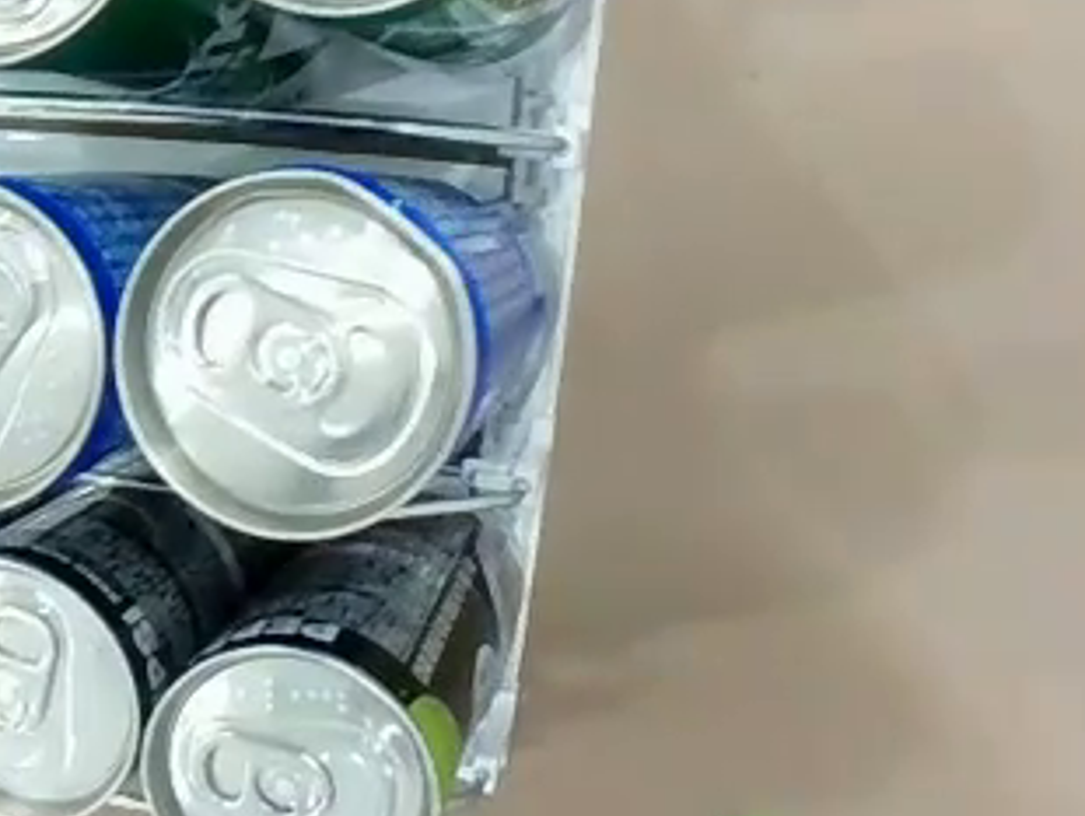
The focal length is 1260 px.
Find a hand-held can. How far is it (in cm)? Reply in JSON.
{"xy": [299, 768], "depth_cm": 20.7}
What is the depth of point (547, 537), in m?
0.318
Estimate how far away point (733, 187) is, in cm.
28.9
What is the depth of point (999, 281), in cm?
28.0
